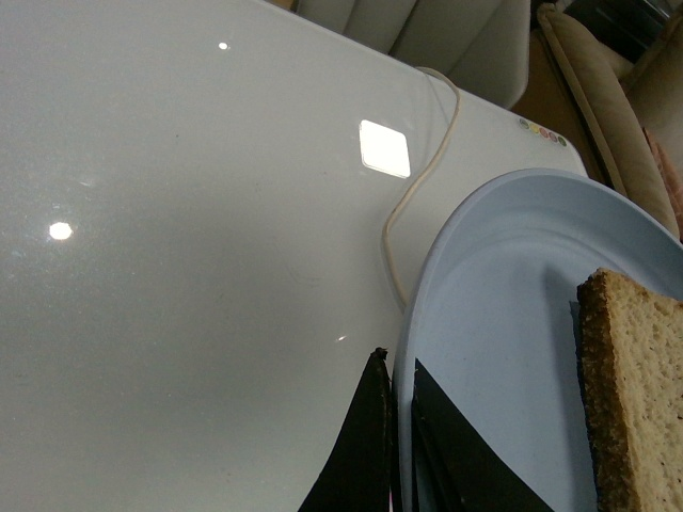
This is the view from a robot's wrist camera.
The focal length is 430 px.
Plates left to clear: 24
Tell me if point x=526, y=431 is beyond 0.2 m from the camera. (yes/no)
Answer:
No.
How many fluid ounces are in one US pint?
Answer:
One US pint contains 16 US fluid ounces.
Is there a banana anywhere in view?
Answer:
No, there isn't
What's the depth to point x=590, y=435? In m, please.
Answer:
0.132 m.
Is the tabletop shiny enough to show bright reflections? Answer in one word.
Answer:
Yes
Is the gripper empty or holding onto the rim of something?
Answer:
Holding a rim
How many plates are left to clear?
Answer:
24 plates
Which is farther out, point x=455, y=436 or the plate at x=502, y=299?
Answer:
The plate at x=502, y=299.
